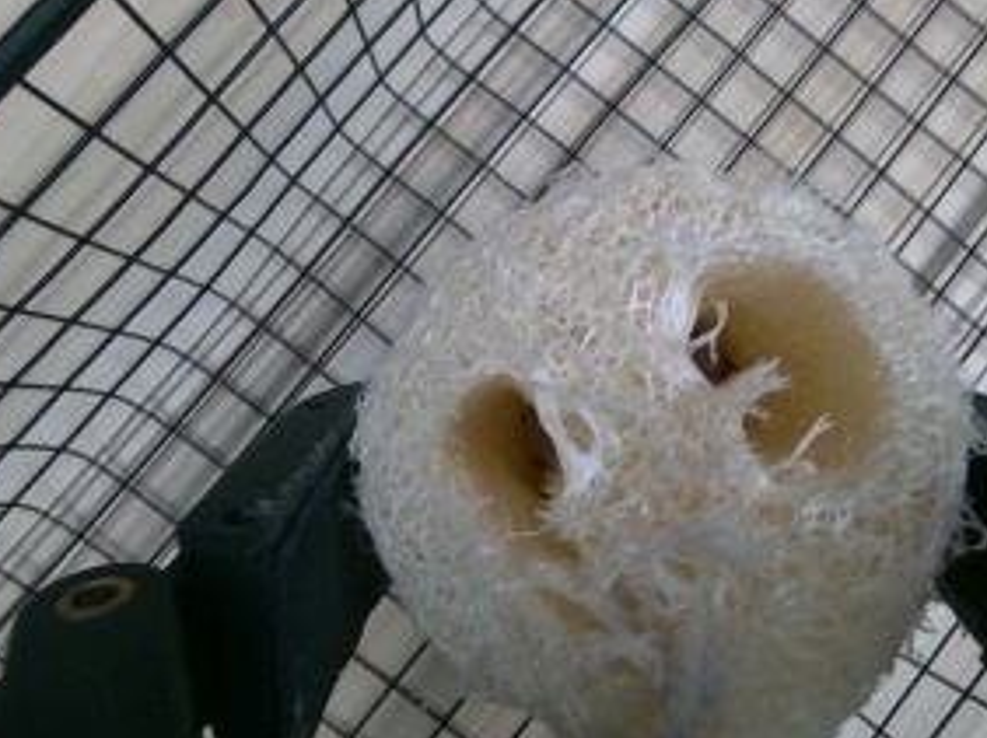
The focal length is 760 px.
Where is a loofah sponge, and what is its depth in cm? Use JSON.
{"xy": [666, 438], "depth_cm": 6.8}
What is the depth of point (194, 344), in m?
0.148
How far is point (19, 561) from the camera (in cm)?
14.4
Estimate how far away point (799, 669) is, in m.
0.067
